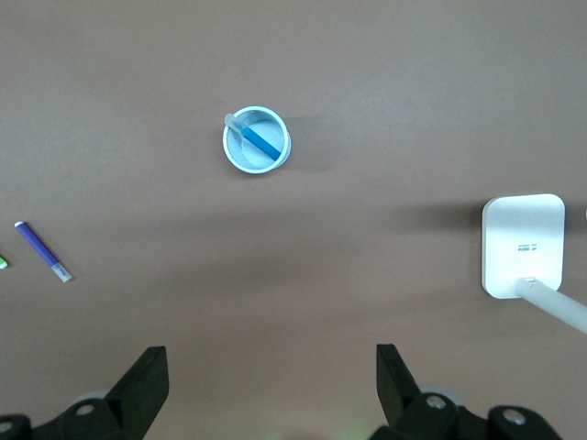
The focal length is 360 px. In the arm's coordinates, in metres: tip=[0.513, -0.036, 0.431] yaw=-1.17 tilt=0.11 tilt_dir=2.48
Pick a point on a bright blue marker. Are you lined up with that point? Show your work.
Bright blue marker: at (233, 123)
Spot straight below the gripper: (311, 213)
Error right in the picture ≈ -0.100 m
Error up in the picture ≈ 0.137 m
Picture right, in the arm's axes = (cos(yaw), sin(yaw)) = (cos(-1.17), sin(-1.17)) = (0.390, -0.921)
Picture up, in the arm's axes = (-sin(yaw), cos(yaw)) = (0.921, 0.390)
Move = error right × picture right + error up × picture up = -0.100 × (0.390, -0.921) + 0.137 × (0.921, 0.390) = (0.087, 0.146) m
New position = tip + move = (0.513, -0.036) + (0.087, 0.146) = (0.600, 0.110) m
Length of the move = √(0.087² + 0.146²) = 0.170 m
Lined up (within 0.02 m)? 0.170 ≥ 0.02, so no
